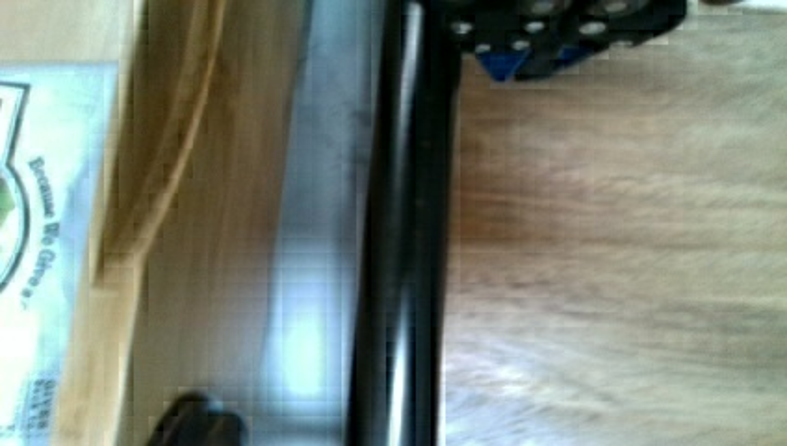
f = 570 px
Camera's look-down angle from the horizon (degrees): 78°
